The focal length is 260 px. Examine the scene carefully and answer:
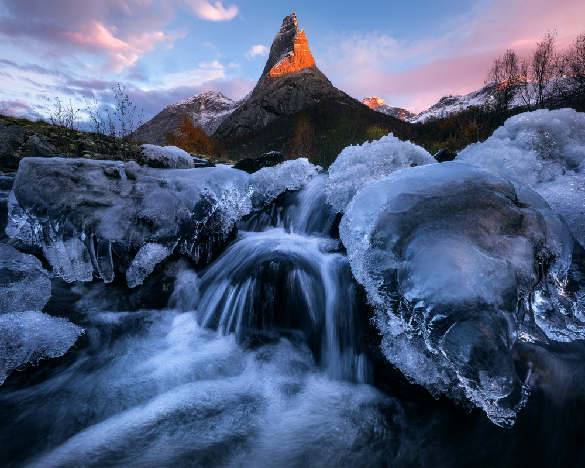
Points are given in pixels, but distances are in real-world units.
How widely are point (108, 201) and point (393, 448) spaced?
419 centimetres

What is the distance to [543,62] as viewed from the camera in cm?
1758

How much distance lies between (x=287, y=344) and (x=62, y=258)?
3.24 metres

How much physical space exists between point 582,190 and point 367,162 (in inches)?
91.3

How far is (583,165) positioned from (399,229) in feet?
7.82

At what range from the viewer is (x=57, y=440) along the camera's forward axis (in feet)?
6.08

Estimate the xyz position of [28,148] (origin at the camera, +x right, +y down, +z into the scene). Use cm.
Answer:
(-786, -256, 772)

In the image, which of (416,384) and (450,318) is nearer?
(450,318)

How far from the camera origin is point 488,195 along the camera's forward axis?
1.95 metres

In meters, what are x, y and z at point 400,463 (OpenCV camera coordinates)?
(0.70, 1.49, 1.69)

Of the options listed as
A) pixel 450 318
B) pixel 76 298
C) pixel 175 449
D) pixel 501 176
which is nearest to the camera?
pixel 450 318

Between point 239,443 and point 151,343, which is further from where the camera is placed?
point 151,343

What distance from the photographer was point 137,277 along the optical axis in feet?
11.7

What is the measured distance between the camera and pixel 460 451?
1724mm

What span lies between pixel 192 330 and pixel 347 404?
6.26ft

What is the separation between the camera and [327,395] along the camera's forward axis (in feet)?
7.35

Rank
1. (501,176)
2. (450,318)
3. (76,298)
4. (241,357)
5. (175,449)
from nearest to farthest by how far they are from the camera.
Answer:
(450,318) < (175,449) < (501,176) < (241,357) < (76,298)

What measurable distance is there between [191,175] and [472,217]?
373 cm

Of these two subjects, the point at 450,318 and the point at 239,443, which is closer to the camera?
the point at 450,318

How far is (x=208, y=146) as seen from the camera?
23234 mm

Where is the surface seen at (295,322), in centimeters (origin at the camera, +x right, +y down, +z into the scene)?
(4, 99, 288)

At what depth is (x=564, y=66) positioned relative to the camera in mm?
16359

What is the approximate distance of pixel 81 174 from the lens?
3662 mm
